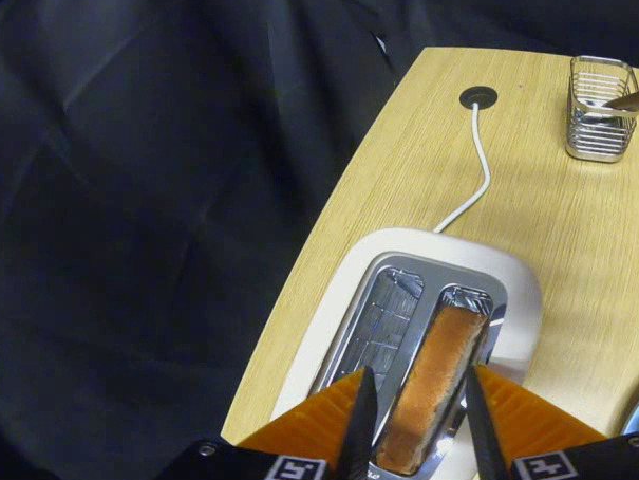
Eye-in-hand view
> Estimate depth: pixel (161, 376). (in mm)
655 mm.
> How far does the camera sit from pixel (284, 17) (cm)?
62.2 cm.
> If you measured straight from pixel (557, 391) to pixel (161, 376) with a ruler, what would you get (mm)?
735 mm.
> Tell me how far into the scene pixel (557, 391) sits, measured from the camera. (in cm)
23.2 cm.
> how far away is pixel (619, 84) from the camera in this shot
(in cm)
24.1 cm.
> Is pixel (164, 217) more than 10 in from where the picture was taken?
Yep.
